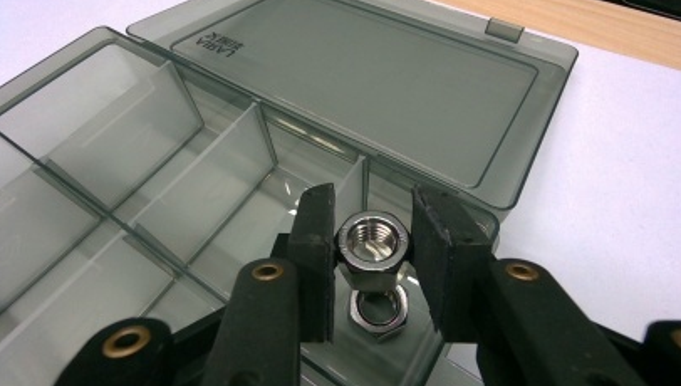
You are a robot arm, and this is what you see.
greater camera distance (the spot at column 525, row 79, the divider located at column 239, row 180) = spot at column 525, row 79
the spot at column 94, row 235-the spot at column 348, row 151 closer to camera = spot at column 348, row 151
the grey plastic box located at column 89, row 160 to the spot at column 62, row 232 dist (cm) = 3.2
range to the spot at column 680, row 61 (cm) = 23.5
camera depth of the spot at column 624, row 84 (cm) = 19.5
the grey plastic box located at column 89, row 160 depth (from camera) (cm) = 14.4
